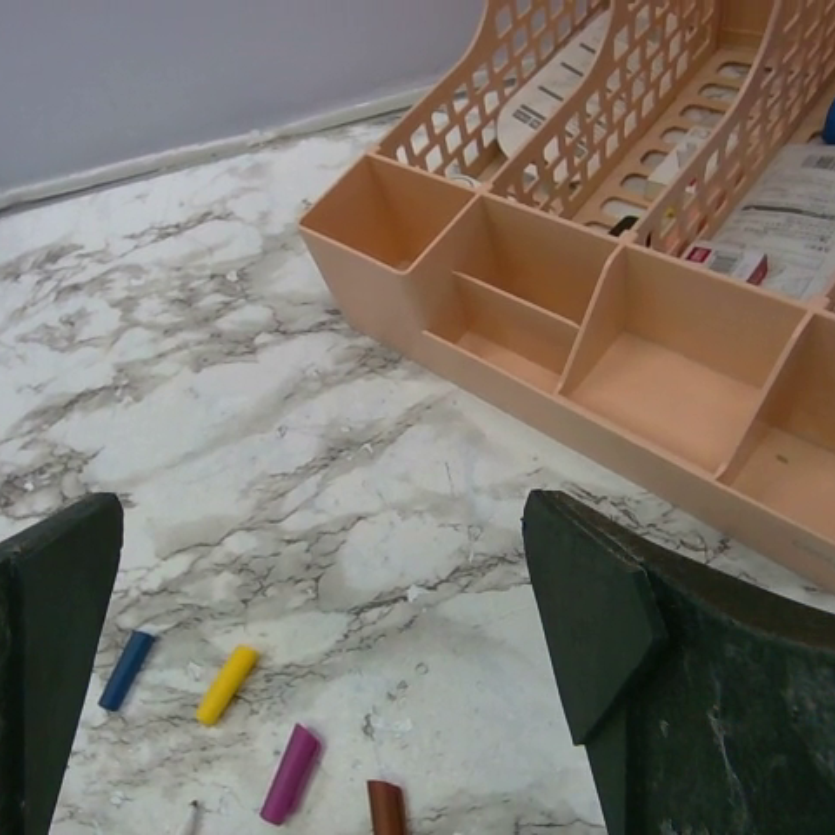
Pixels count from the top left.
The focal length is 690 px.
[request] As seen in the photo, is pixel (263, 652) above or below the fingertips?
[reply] below
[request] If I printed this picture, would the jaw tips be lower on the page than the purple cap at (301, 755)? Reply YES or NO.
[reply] NO
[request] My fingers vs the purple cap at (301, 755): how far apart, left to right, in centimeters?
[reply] 1.6 cm to the left
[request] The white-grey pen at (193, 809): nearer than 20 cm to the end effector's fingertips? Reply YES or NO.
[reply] NO
